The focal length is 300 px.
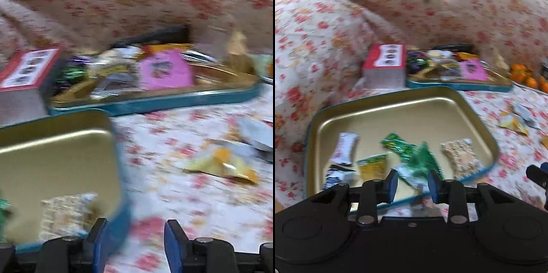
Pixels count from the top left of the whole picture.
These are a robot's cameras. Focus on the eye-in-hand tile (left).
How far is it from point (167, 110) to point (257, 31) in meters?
0.25

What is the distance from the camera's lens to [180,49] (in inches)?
17.21

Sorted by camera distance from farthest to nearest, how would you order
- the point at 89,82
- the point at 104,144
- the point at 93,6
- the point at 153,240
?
the point at 93,6
the point at 89,82
the point at 104,144
the point at 153,240

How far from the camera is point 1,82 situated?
1.462 ft

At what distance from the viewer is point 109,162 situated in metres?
0.34

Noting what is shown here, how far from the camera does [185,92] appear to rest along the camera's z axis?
15.45 inches

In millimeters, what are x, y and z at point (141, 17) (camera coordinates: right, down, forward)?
(9, -214, 525)

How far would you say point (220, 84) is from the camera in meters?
0.39

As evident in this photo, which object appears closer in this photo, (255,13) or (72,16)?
(255,13)

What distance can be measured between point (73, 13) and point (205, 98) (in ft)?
1.03

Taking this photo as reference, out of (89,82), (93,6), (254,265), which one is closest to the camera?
(254,265)

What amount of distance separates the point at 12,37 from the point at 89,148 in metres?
0.31

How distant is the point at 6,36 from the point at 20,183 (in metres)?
0.32

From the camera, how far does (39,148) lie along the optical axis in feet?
1.26

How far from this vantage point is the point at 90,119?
39.1cm

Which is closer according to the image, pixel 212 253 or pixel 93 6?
pixel 212 253

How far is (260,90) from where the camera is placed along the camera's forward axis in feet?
1.28

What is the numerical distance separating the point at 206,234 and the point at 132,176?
10.6 centimetres

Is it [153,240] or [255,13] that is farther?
[255,13]

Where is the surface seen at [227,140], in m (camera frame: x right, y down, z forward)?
(0.102, 0.004, 0.339)

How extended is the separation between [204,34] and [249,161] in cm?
28.4

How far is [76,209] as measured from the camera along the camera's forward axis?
0.26m

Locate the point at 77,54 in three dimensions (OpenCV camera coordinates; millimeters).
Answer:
(-113, -159, 576)
